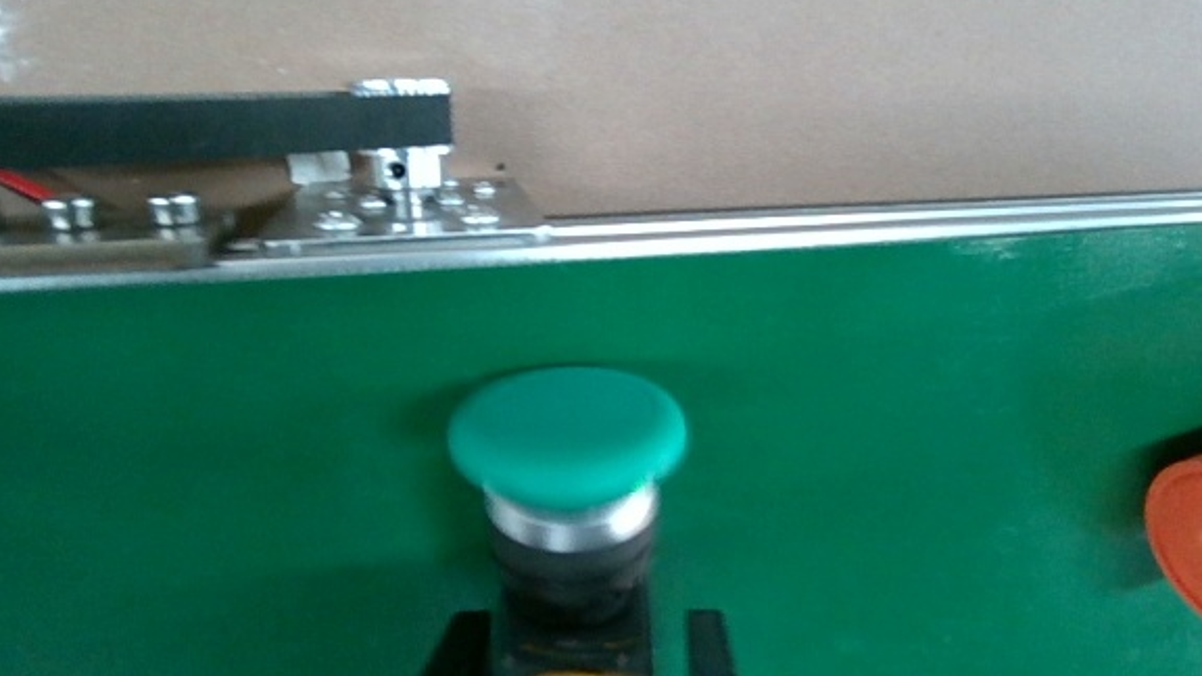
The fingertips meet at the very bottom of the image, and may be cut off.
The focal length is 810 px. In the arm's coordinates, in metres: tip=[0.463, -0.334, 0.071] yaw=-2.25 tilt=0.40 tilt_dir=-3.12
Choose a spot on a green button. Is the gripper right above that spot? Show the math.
Green button: at (562, 437)
Going straight down, the gripper lands at: (590, 656)
Offset right in the image: about -0.004 m
Offset up in the image: about 0.054 m
Image right, in the arm's axes = (cos(yaw), sin(yaw)) = (cos(-2.25), sin(-2.25)) = (-0.628, -0.778)
Image up, in the arm's axes = (-sin(yaw), cos(yaw)) = (0.778, -0.628)
Move = offset right * image right + offset up * image up = -0.004 * (-0.628, -0.778) + 0.054 * (0.778, -0.628) = (0.045, -0.031) m
New position = tip + move = (0.463, -0.334) + (0.045, -0.031) = (0.508, -0.365) m
Distance to move = sqrt(0.045^2 + (-0.031)^2) = 0.055 m
Lined up (within 0.02 m)? 0.055 >= 0.02, so no
